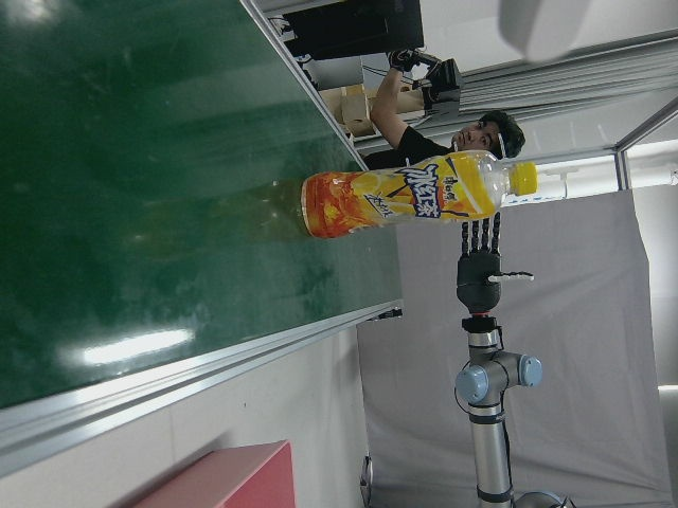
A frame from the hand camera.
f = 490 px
Q: The spot at (411,364) is further than the bottle at (424,195) by how much? Answer in millimeters.
A: 1215mm
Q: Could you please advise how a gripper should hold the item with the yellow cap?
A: Gently around its middle, keeping it upright
Q: What's the depth of the spot at (127,395) in this frame? Answer in millimeters.
A: 190mm
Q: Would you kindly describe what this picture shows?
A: In this sideways view, a drink bottle with a yellow and orange label stands on a green tabletop, with a robot arm with a black hand and a person in the background.
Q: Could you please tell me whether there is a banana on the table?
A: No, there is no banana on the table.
Q: Give the depth of the spot at (414,273) relative to the camera. Answer in millimeters.
A: 1677mm
